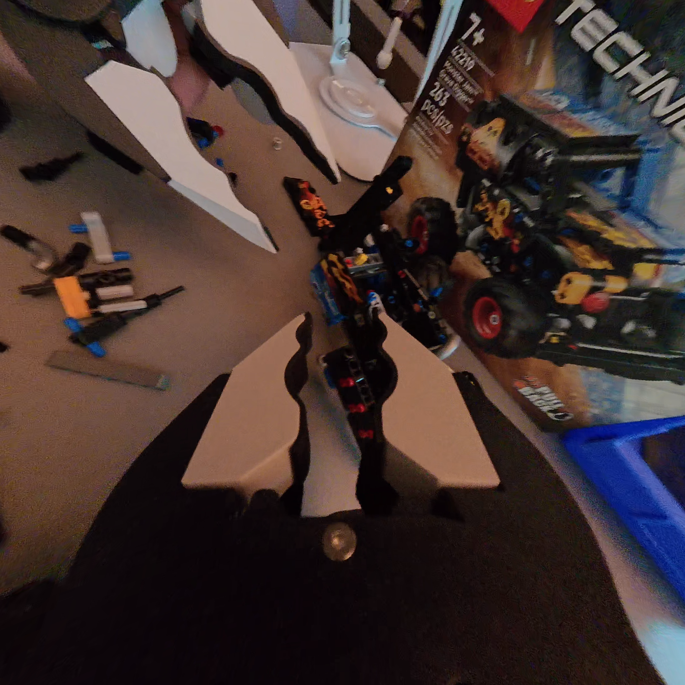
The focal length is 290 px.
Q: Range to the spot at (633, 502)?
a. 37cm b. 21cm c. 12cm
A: b.
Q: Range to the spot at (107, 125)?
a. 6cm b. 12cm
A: b.
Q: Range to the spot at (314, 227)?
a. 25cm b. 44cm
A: a.
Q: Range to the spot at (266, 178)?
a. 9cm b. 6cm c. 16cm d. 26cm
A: d.
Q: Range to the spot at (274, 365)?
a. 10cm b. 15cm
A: a.
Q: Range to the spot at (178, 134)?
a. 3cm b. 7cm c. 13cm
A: c.
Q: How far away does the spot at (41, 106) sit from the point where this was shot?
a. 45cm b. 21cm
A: b.
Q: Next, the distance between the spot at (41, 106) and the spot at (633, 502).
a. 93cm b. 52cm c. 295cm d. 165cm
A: b.
